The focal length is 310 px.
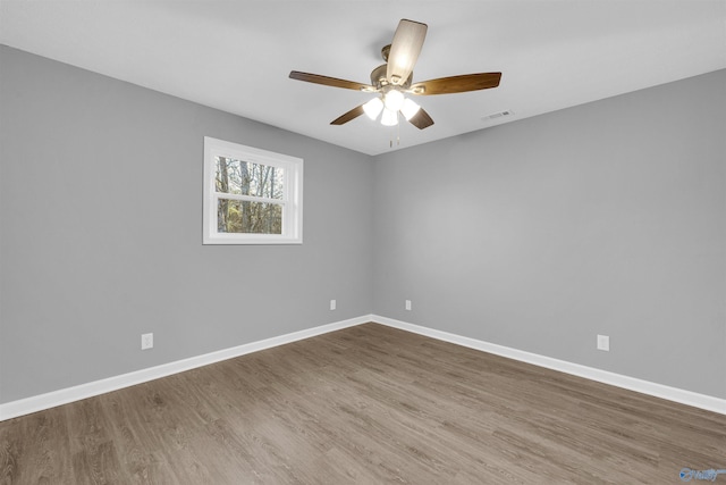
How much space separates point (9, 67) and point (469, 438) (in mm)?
3939

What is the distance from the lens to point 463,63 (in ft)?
7.36

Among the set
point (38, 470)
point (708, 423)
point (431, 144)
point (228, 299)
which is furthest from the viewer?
point (431, 144)

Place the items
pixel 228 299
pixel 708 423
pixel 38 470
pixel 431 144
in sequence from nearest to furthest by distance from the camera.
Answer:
pixel 38 470, pixel 708 423, pixel 228 299, pixel 431 144

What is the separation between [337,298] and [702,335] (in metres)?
3.54

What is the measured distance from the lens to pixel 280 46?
2090mm

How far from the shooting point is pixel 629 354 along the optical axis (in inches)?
104

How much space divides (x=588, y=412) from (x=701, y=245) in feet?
5.14

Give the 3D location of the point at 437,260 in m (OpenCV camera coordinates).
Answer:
(0.97, 0.24, 4.02)

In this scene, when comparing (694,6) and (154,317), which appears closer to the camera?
(694,6)

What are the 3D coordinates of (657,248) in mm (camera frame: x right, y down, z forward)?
(2442, 47, 2545)

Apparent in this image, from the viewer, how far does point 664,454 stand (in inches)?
71.5

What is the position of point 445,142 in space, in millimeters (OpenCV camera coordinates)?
(1055, -1280, 3934)

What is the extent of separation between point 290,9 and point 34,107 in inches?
79.5

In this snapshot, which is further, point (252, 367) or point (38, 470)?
point (252, 367)

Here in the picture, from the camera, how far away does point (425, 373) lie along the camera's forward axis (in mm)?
2932

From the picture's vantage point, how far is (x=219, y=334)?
3.14m

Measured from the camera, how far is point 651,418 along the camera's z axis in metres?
2.19

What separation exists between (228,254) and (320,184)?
59.1 inches

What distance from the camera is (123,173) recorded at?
256 cm

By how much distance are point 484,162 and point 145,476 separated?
3882 mm

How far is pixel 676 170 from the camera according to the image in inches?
97.3

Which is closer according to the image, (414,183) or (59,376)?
(59,376)
